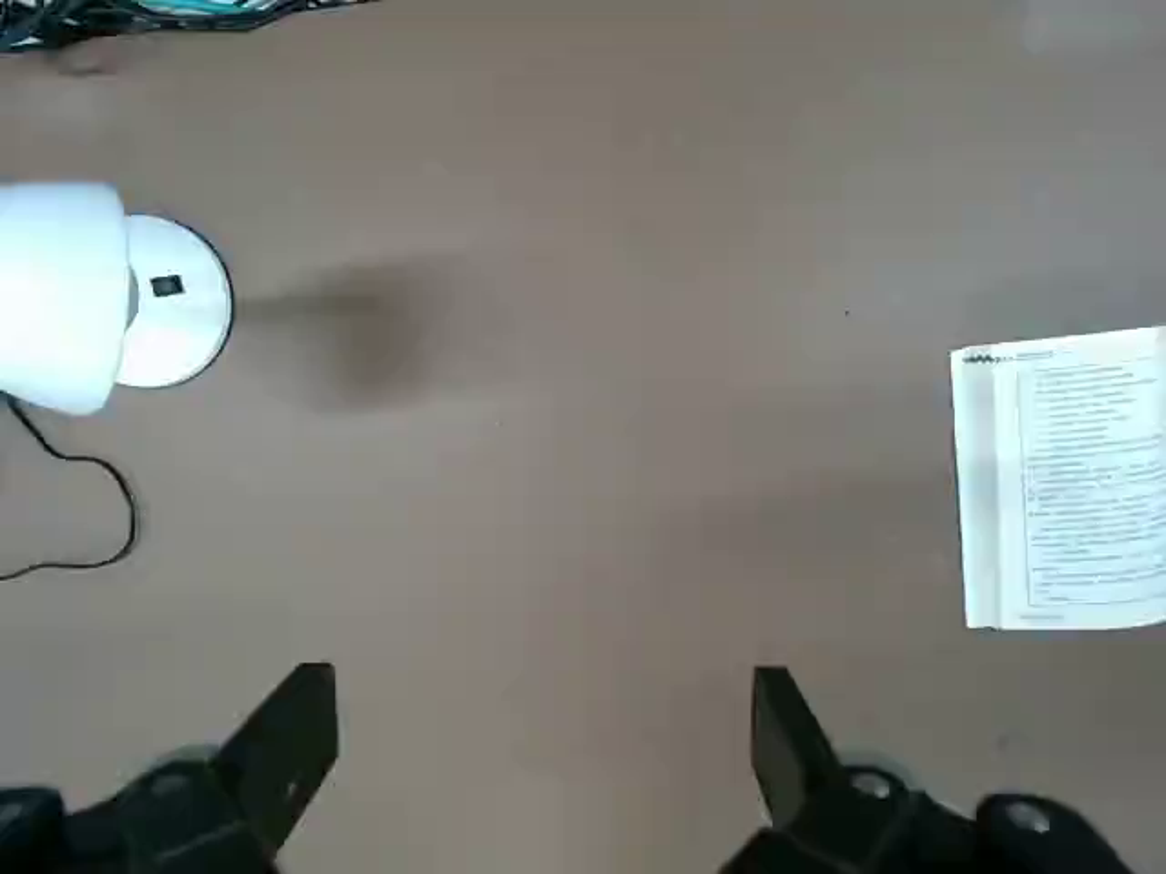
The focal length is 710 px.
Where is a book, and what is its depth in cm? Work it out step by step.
Pixel: (1059, 417)
Edge pixels: (1058, 339), (1058, 627)
Apparent size = 627 − 339 = 288 px
Actual size ≈ 23.7 cm
Distance from the camera = focal length × actual size / apparent size = 710 × 23.7 / 288 = 58.4 cm
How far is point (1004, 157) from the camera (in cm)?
57.3
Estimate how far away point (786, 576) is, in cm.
60.2
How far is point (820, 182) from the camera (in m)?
0.576
